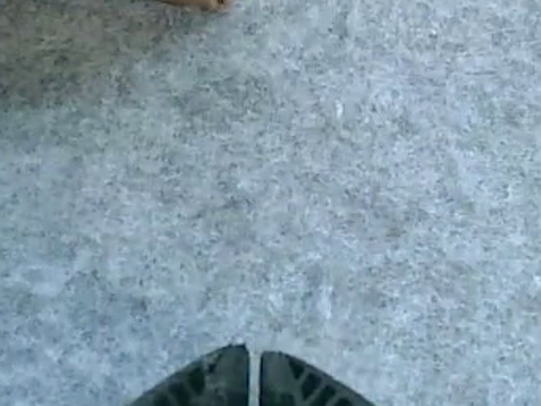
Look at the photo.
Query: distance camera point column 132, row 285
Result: 16.6 centimeters.
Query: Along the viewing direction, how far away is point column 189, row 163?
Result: It's roughly 17.7 centimeters from the lens.
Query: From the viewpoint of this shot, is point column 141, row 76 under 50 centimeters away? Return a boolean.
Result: True
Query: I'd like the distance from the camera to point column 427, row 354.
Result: It's about 16.0 centimeters away.
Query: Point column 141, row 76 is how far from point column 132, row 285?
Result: Approximately 5.5 centimeters.
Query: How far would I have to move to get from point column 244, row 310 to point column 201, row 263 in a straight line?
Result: Best guess: 1.5 centimeters.
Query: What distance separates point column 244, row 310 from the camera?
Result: I'd say 16.4 centimeters.
